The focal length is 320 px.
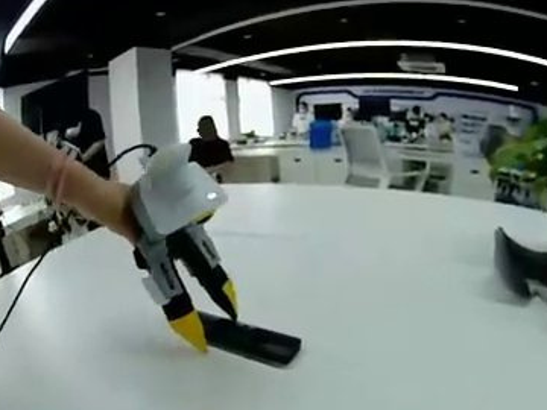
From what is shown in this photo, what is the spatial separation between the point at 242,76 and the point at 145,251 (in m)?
5.48

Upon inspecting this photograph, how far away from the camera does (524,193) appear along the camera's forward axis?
8.438 feet

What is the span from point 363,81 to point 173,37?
3226 mm

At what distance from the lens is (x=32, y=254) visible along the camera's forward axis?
182.0 centimetres

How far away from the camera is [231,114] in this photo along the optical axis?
17.232ft

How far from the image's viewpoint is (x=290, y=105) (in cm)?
548.9

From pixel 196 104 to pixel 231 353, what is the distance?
192.22 inches

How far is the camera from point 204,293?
43.9 cm

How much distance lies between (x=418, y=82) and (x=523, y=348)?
18.647 ft

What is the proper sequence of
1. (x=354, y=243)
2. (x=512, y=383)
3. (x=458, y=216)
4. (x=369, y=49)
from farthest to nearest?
(x=369, y=49) > (x=458, y=216) > (x=354, y=243) > (x=512, y=383)

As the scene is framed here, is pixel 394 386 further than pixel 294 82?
No

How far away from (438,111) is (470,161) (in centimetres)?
296.7

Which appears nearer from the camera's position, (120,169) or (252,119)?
(120,169)

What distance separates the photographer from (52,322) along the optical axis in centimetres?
38.3

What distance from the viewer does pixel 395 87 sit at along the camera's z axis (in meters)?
5.04

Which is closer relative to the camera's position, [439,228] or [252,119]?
[439,228]

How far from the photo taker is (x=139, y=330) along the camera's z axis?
1.181 ft

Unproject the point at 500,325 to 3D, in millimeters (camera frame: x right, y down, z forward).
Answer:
(272, 131, 293)

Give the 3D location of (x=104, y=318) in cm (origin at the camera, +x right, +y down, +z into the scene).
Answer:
(-24.6, 14.7, 39.2)

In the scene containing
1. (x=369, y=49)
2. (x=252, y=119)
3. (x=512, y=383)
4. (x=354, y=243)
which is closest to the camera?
(x=512, y=383)

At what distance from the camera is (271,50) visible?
4491mm

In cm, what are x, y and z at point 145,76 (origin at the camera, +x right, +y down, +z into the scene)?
(-145.1, -152.2, 325.8)

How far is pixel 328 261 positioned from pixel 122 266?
39.7 centimetres
